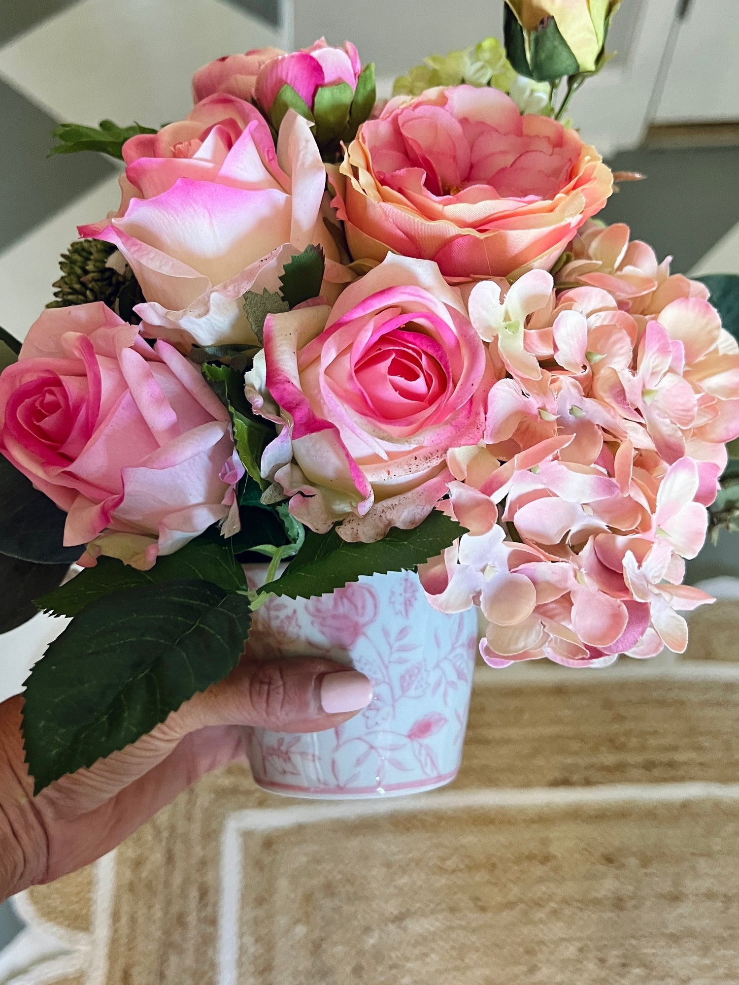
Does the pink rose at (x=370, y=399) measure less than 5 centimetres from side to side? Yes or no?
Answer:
No
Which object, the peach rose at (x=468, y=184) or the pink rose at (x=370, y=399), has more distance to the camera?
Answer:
peach rose
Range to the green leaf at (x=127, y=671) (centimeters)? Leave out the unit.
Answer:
31.5
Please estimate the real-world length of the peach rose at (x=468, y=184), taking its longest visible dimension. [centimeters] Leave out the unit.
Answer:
10.2
